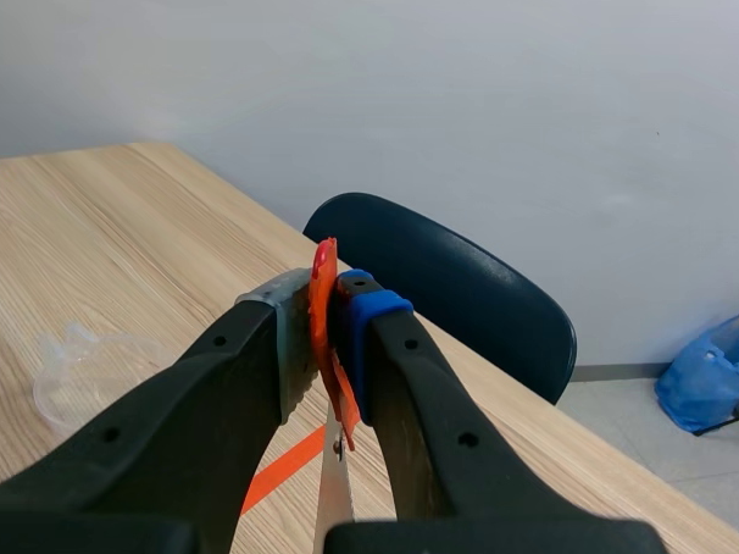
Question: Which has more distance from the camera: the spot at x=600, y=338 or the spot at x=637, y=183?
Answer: the spot at x=600, y=338

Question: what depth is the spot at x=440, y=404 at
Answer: 7.1 centimetres

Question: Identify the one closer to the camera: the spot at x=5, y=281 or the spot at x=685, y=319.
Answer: the spot at x=5, y=281

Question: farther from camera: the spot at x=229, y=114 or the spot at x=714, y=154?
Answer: the spot at x=714, y=154

